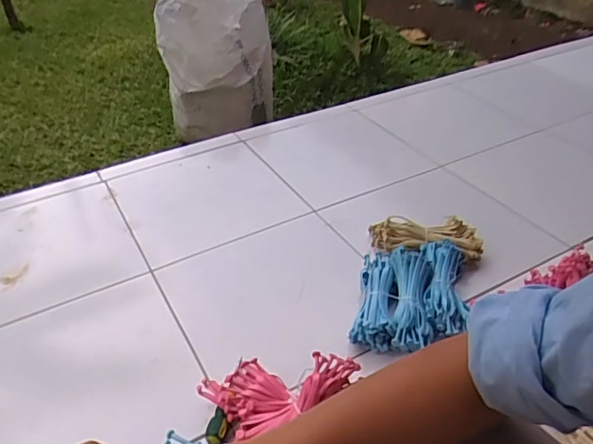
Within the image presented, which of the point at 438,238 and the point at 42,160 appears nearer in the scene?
the point at 438,238

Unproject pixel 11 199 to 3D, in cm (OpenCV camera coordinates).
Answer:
(-67.9, -5.4, 122.9)

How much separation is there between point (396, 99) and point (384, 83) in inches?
28.14

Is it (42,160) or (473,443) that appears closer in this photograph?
(473,443)

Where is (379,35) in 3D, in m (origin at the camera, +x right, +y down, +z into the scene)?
(0.344, -0.778, 2.148)

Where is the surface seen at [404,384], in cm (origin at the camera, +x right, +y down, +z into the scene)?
(7.6, 11.4, 36.1)

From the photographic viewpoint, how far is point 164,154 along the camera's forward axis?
134.9cm

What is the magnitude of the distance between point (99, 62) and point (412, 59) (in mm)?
1472

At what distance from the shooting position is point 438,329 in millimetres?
861

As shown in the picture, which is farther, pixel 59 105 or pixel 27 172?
pixel 59 105

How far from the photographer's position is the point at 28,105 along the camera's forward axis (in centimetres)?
207.2

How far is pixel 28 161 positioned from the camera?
1.799 metres

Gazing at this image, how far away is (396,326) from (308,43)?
169.4 centimetres

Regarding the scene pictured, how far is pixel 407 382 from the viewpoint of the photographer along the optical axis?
1.186 feet

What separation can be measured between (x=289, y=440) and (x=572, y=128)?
1364 millimetres

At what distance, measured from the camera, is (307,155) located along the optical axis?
147.3 centimetres

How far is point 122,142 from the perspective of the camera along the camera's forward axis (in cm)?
191.2

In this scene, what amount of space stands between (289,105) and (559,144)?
1.048 m

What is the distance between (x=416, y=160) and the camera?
1.611m

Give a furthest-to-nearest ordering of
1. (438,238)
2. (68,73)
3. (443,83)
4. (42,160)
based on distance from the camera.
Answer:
1. (68,73)
2. (42,160)
3. (443,83)
4. (438,238)

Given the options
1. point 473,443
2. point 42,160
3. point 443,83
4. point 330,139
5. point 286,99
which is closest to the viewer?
point 473,443

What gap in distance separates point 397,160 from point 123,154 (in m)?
0.984

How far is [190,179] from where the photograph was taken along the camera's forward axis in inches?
50.19
